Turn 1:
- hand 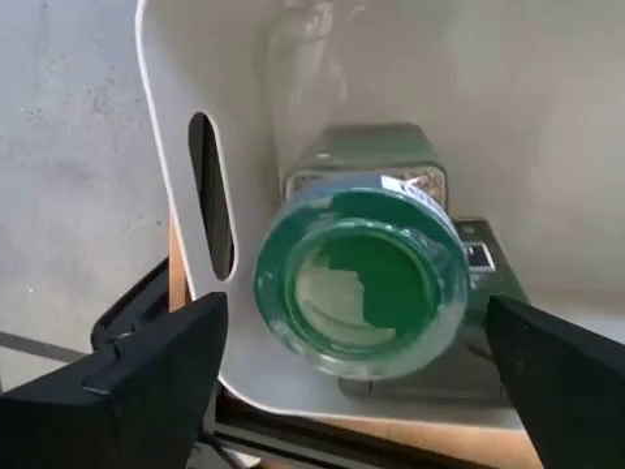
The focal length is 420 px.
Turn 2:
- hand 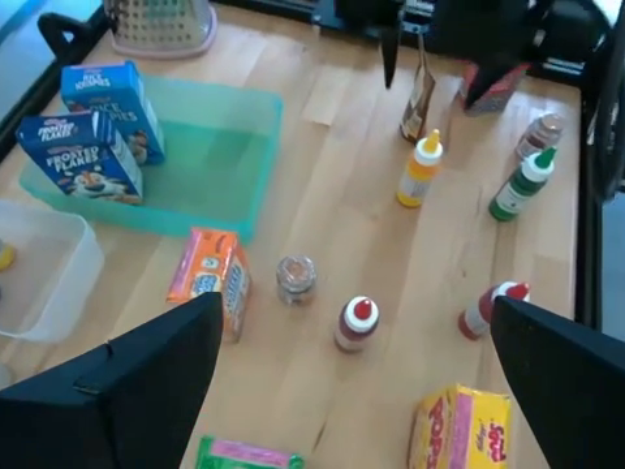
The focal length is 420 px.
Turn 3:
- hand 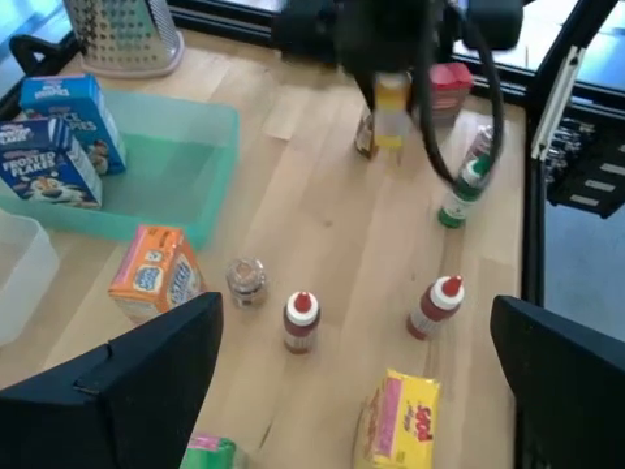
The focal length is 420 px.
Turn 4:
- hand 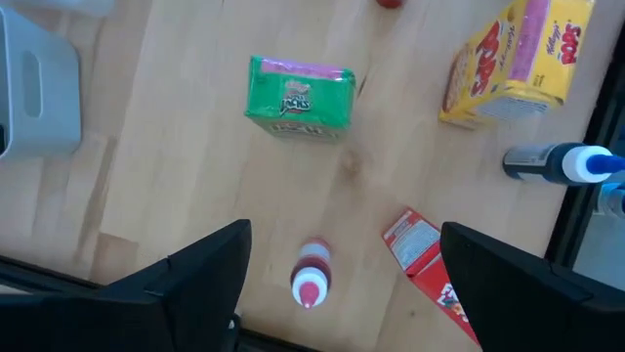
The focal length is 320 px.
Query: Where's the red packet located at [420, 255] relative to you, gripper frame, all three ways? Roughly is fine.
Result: right by 62 mm / down by 69 mm / forward by 91 mm
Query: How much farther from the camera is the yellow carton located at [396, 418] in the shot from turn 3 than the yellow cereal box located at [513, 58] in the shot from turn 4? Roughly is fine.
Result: 94 mm
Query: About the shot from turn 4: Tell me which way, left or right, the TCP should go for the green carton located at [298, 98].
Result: left
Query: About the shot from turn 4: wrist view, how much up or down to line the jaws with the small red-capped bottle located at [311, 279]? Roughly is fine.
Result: down by 100 mm
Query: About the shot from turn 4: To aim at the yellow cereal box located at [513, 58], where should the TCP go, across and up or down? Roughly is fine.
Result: right by 117 mm / up by 59 mm
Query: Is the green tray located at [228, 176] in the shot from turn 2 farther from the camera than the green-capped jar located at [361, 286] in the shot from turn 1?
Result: yep
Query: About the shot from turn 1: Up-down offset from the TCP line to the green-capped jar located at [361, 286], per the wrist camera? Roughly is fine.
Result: up by 17 mm
